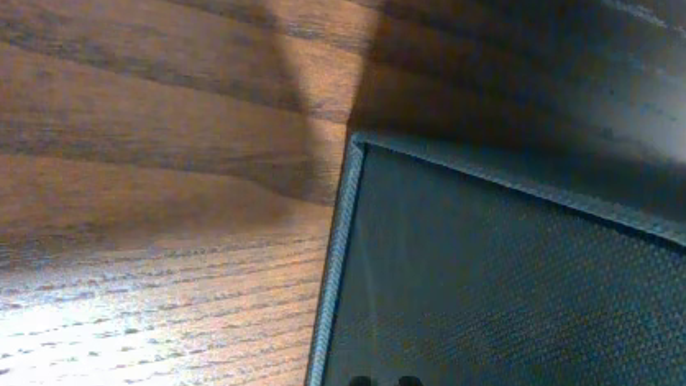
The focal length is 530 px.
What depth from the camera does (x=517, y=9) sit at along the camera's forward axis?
13.6cm

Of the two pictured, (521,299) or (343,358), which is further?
(343,358)

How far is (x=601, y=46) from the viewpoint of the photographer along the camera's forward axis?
16.1cm

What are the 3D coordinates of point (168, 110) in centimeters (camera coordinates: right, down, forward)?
(-3.0, -1.4, 9.6)

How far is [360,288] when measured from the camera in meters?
0.116

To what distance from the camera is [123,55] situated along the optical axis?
0.295 ft

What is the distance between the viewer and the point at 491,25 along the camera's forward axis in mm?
133

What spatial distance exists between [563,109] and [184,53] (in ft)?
0.375

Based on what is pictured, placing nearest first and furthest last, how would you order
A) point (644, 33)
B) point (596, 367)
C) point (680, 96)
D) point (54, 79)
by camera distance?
point (596, 367) → point (54, 79) → point (644, 33) → point (680, 96)

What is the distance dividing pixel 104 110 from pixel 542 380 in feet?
0.263

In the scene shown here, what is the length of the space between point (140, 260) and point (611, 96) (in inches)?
5.97

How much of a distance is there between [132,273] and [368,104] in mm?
59

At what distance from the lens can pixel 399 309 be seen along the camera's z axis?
103 mm

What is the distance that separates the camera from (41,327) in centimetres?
9.5

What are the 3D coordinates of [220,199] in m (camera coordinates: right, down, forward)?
(-0.024, 0.001, 0.106)

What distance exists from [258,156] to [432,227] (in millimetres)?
38

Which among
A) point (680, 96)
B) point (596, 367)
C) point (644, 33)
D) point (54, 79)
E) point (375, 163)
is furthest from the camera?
point (680, 96)

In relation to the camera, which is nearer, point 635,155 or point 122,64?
point 122,64

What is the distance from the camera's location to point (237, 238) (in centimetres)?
11.1

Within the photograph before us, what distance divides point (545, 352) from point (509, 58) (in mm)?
91

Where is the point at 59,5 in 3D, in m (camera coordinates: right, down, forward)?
(-0.042, -0.028, 0.083)

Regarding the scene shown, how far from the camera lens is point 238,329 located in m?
0.117

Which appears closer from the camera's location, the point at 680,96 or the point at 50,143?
the point at 50,143
